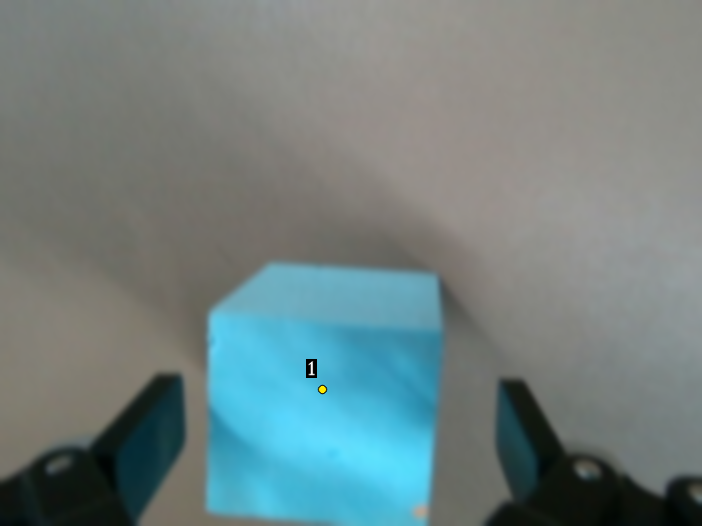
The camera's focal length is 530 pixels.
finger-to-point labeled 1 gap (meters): 0.030
